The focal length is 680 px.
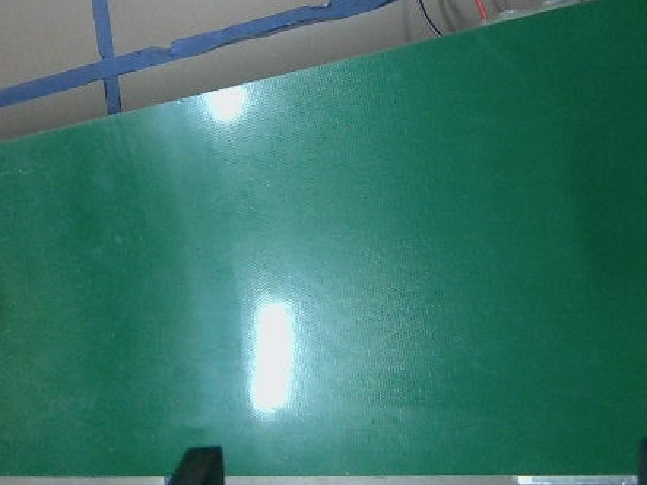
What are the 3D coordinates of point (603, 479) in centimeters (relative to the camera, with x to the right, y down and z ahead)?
(9.0, 7.6, 21.3)

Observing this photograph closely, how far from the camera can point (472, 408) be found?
0.745 ft

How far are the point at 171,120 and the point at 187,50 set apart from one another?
91 millimetres

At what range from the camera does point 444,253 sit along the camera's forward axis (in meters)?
0.227

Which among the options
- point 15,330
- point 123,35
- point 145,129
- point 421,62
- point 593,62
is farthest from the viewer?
point 123,35

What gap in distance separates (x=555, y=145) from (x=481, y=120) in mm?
25

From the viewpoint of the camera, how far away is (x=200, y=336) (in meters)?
0.273

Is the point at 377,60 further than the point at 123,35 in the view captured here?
No

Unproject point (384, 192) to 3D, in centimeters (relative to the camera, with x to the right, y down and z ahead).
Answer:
(2.1, -1.8, 23.5)

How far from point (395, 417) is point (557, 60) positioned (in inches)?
5.22

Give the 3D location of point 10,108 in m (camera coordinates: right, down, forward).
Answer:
(-0.178, -0.077, 0.399)

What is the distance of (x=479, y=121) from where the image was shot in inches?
8.58

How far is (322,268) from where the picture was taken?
248mm

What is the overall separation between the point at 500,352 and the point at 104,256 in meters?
0.167

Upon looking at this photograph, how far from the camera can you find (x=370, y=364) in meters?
0.242

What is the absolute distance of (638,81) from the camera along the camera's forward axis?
0.643 ft

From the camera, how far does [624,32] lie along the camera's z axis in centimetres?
19.6

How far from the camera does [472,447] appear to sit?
0.228m

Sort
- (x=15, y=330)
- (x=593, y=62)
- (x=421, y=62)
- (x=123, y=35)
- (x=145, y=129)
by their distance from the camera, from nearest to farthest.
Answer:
(x=593, y=62)
(x=421, y=62)
(x=145, y=129)
(x=15, y=330)
(x=123, y=35)

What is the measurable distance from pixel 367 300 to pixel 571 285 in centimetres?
7.1

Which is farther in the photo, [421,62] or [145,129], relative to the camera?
[145,129]

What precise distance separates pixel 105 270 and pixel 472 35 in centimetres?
17.7

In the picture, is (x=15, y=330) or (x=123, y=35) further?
(x=123, y=35)
